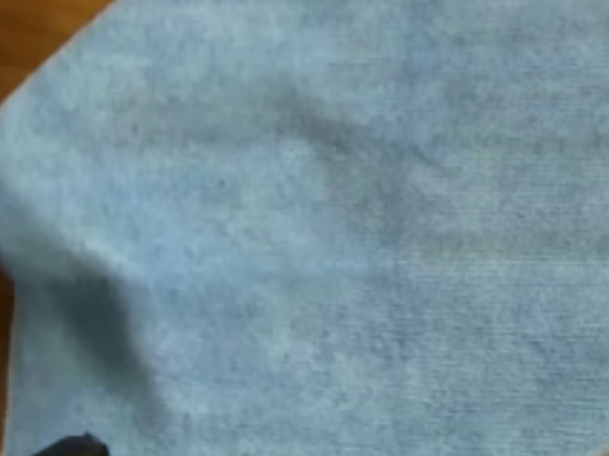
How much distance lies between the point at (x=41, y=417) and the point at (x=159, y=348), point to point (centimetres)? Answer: ~5.2 centimeters
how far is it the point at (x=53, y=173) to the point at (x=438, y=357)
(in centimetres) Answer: ~15.6 centimeters
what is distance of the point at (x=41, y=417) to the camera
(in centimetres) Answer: ~35.8 centimeters
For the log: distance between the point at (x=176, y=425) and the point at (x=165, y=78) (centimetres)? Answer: ~12.0 centimeters
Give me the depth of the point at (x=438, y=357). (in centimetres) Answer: ~29.2 centimeters
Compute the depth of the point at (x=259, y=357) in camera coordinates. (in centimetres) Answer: ~32.2 centimeters
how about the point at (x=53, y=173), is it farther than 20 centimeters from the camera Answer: yes
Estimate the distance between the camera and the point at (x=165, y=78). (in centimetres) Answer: ~34.4 centimeters
